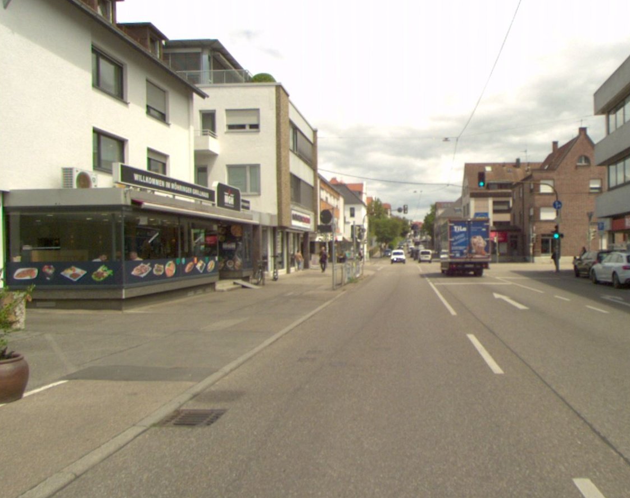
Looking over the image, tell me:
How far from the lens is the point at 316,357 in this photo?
835cm

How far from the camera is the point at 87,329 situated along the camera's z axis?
38.6ft

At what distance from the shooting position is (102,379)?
7214mm

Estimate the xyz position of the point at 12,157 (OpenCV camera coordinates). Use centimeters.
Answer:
(-740, -229, 1425)

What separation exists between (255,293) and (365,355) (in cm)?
1228

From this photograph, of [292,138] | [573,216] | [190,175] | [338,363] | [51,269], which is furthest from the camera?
[573,216]

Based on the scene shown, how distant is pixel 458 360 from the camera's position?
752 centimetres

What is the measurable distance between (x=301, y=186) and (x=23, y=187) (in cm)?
2263

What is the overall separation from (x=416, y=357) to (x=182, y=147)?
18816 millimetres

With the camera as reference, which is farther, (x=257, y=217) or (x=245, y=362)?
(x=257, y=217)

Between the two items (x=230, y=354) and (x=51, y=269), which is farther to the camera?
(x=51, y=269)

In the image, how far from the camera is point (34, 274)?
46.1 ft

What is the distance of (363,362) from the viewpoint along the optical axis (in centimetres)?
776

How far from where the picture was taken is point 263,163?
97.2 feet

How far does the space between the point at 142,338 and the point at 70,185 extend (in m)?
6.92

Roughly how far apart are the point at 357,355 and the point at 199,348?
9.56 ft

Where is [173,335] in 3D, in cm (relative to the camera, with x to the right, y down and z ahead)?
(-265, 172, 1061)

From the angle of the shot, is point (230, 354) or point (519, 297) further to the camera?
point (519, 297)

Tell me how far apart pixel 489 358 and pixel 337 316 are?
6275mm

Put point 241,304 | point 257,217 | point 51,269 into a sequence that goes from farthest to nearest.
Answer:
point 257,217 > point 241,304 > point 51,269

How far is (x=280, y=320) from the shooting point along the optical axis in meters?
12.5

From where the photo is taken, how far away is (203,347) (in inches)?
370

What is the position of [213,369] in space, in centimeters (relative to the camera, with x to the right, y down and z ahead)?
(-136, 171, 758)
